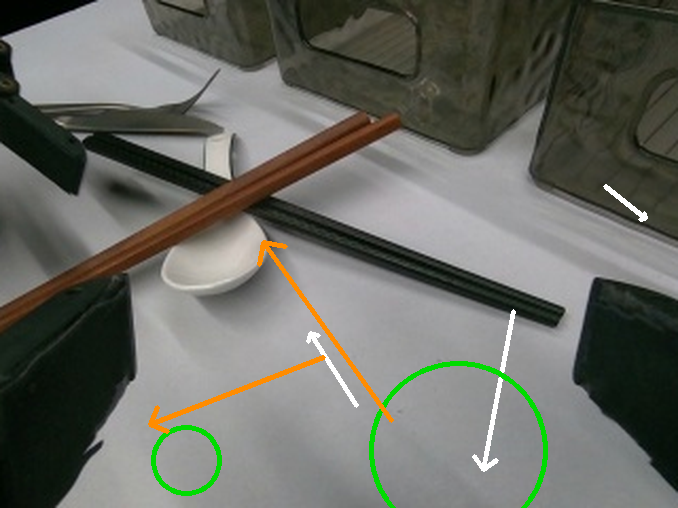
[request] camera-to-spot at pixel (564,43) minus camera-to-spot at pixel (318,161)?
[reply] -31 mm
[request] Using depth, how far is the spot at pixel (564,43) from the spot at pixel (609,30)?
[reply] 15 mm
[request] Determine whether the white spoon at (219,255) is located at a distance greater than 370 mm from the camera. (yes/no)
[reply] No
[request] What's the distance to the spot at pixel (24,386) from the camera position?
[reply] 54 mm
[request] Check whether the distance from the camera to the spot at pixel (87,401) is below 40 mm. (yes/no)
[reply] No
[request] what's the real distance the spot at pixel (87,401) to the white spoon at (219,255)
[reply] 125 mm
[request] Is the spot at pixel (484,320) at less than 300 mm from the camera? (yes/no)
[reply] Yes
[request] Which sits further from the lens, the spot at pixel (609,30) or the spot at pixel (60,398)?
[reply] The spot at pixel (609,30)
